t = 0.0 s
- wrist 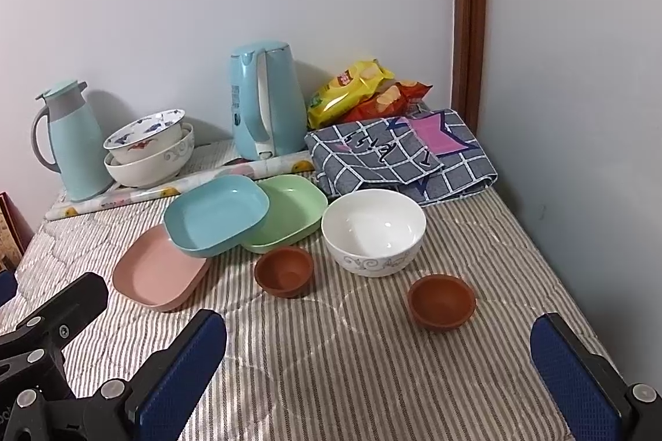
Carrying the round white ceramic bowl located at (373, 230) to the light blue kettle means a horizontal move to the left in the frame.
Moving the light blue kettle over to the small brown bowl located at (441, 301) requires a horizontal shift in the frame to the right.
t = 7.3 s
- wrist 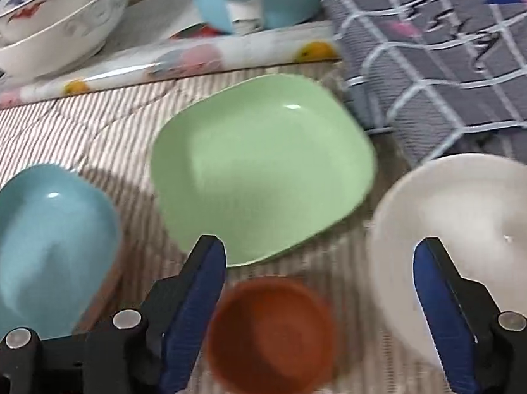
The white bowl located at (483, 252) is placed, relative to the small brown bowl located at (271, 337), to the right in this shot.
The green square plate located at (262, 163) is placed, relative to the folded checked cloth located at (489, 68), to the left in this shot.
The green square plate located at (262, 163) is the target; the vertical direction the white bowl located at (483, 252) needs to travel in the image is up.
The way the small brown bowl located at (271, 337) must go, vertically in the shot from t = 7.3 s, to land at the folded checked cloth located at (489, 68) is up.
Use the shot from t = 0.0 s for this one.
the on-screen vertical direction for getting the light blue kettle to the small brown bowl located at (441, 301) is down
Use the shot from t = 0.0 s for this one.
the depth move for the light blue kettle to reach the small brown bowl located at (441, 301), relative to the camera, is closer
